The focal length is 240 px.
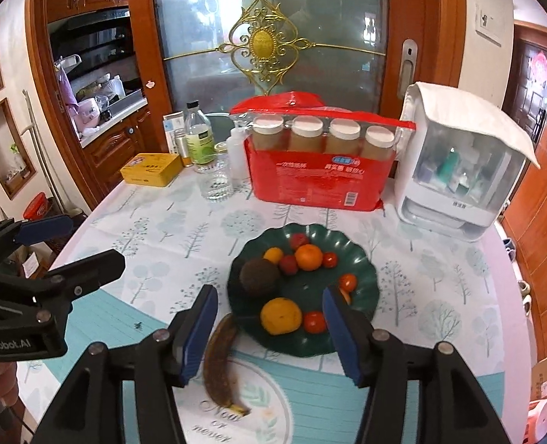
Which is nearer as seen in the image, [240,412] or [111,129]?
[240,412]

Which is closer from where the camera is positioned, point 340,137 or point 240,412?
point 240,412

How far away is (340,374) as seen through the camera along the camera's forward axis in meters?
0.268

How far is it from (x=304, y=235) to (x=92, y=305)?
44.1 centimetres

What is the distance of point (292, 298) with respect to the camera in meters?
0.352

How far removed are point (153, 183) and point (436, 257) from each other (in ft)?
2.361

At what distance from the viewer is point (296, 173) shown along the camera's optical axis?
0.436 metres

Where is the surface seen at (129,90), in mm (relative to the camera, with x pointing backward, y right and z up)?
(-1385, -1139, 1064)

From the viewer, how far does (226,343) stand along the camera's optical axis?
0.283 metres

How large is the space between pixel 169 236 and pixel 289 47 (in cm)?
52.0

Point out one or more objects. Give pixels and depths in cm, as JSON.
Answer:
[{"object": "dark green scalloped plastic plate", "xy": [365, 271], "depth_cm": 36.3}, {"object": "white storage box", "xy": [461, 179], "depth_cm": 34.2}, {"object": "large orange", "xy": [281, 315], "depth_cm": 28.7}, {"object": "dark brown rough-skinned round fruit", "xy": [260, 276], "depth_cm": 32.6}, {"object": "bench", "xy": [441, 283], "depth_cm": 35.1}]

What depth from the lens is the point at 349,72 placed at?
0.464m

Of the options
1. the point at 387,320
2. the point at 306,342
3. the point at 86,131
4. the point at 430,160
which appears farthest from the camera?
the point at 86,131

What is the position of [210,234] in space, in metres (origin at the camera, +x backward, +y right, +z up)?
(-0.461, -0.127, -0.024)

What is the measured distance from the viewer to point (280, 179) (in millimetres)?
456

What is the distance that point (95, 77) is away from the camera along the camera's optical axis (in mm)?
1249

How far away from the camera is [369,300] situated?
32.5 centimetres

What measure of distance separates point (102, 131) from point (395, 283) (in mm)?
1628
